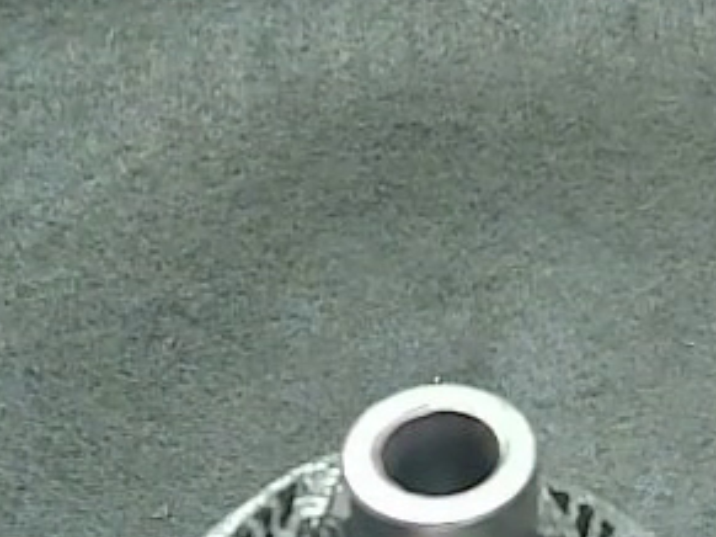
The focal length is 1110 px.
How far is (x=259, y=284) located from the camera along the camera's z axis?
267 mm

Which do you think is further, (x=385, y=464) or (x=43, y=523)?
(x=43, y=523)

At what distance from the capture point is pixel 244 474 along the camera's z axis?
0.257 metres

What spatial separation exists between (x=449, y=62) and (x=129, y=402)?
0.110 metres

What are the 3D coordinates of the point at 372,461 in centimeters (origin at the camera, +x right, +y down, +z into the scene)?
(0.2, 2.0, 11.8)

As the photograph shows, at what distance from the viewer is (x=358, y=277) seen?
0.261 m

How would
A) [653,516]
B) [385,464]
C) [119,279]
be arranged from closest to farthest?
1. [385,464]
2. [653,516]
3. [119,279]

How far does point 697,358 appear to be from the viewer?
0.239 m

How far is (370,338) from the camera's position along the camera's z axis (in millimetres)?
257

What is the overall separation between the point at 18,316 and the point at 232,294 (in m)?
0.053

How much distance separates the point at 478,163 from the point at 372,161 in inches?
1.00

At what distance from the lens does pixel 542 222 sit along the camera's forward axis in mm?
254

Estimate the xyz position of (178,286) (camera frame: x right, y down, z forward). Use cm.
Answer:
(-4.2, 0.5, 27.1)

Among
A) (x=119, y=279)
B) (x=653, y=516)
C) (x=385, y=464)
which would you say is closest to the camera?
(x=385, y=464)

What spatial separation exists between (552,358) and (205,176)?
3.74 inches

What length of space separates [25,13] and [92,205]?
0.182 feet

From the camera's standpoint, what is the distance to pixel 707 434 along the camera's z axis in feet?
0.770

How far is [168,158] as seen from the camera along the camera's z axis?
0.279 metres

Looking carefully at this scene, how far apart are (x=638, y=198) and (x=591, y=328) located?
0.032 metres

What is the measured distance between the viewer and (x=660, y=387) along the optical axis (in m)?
0.239

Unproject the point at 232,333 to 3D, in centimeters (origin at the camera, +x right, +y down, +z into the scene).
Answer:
(-2.9, 1.5, 26.5)

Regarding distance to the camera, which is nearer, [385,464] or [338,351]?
[385,464]
